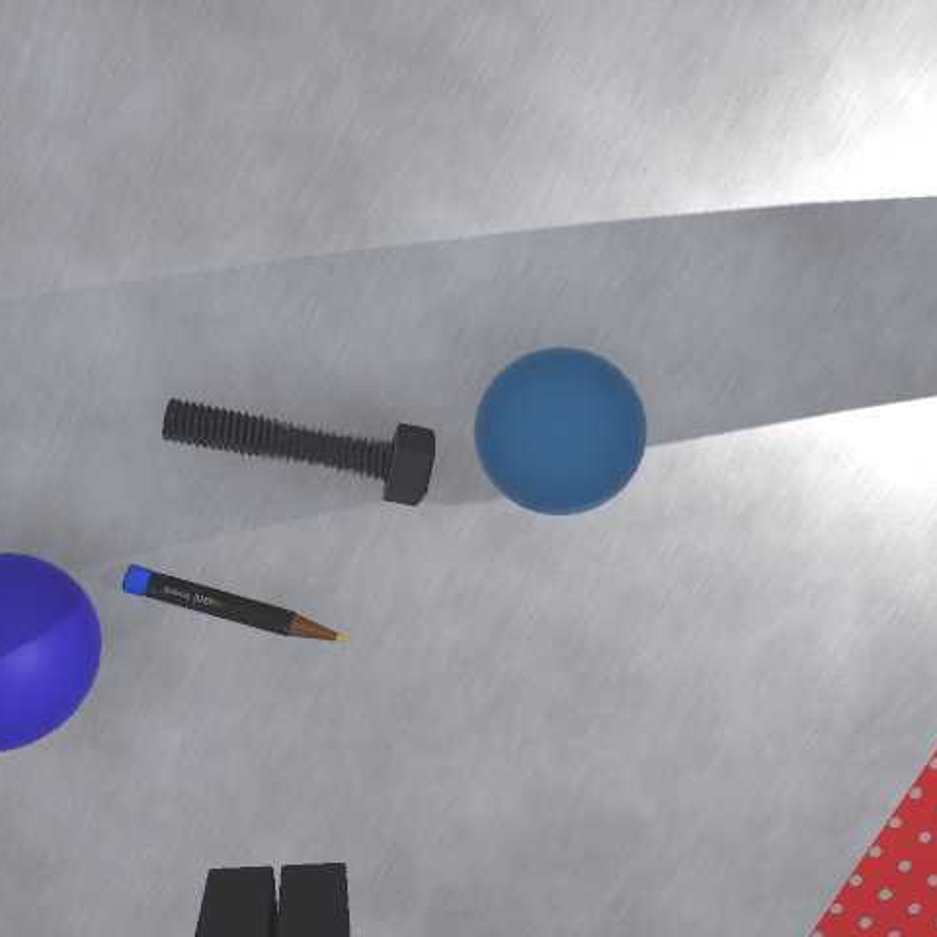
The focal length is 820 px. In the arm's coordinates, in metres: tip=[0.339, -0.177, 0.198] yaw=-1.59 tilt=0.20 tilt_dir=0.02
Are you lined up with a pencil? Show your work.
Pencil: at (223, 604)
Where the gripper would land: (325, 526)
Gap right in the picture ≈ -0.039 m
Gap up in the picture ≈ -0.026 m
Picture right, in the arm's axes = (cos(yaw), sin(yaw)) = (cos(-1.59), sin(-1.59)) = (-0.019, -1.000)
Picture up, in the arm's axes = (-sin(yaw), cos(yaw)) = (1.000, -0.019)
Move = gap right × picture right + gap up × picture up = -0.039 × (-0.019, -1.000) + (-0.026) × (1.000, -0.019) = (-0.025, 0.039) m
Goal = tip + move = (0.339, -0.177) + (-0.025, 0.039) = (0.314, -0.138) m
Distance to move = √((-0.025)² + 0.039²) = 0.046 m
Lined up (within 0.02 m)? 0.046 ≥ 0.02, so no
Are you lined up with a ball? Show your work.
Ball: at (561, 430)
Where the gripper would land: (325, 526)
Gap right in the picture ≈ 0.075 m
Gap up in the picture ≈ 0.042 m
Picture right, in the arm's axes = (cos(yaw), sin(yaw)) = (cos(-1.59), sin(-1.59)) = (-0.019, -1.000)
Picture up, in the arm's axes = (-sin(yaw), cos(yaw)) = (1.000, -0.019)
Move = gap right × picture right + gap up × picture up = 0.075 × (-0.019, -1.000) + 0.042 × (1.000, -0.019) = (0.041, -0.076) m
Goal = tip + move = (0.339, -0.177) + (0.041, -0.076) = (0.380, -0.253) m
Distance to move = √(0.041² + (-0.076)²) = 0.086 m
Lined up (within 0.02 m)? 0.086 ≥ 0.02, so no
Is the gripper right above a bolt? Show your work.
Bolt: at (297, 444)
Where the gripper would land: (325, 526)
Gap right in the picture ≈ -0.008 m
Gap up in the picture ≈ 0.035 m
Picture right, in the arm's axes = (cos(yaw), sin(yaw)) = (cos(-1.59), sin(-1.59)) = (-0.019, -1.000)
Picture up, in the arm's axes = (-sin(yaw), cos(yaw)) = (1.000, -0.019)
Move = gap right × picture right + gap up × picture up = -0.008 × (-0.019, -1.000) + 0.035 × (1.000, -0.019) = (0.035, 0.007) m
Goal = tip + move = (0.339, -0.177) + (0.035, 0.007) = (0.374, -0.170) m
Distance to move = √(0.035² + 0.007²) = 0.036 m
Lined up (within 0.02 m)? 0.036 ≥ 0.02, so no
